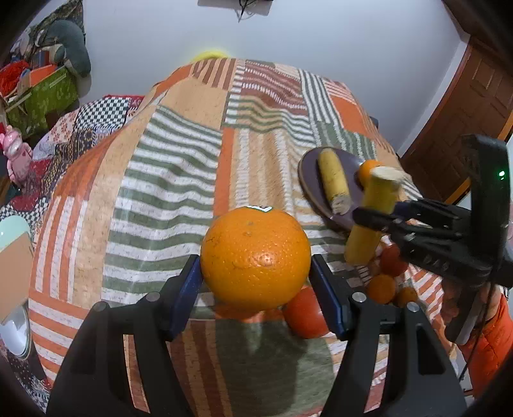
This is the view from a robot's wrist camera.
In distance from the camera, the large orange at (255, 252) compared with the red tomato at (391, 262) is closer.
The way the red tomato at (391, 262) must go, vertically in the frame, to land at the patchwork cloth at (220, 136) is up.
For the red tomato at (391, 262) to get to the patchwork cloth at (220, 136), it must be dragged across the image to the left.
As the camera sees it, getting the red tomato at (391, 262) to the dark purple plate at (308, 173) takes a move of 3.8 in left, 5.0 in up and 3.5 in forward.
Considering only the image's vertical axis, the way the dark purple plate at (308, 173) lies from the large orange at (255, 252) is up.
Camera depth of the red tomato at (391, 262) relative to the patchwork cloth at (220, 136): closer.
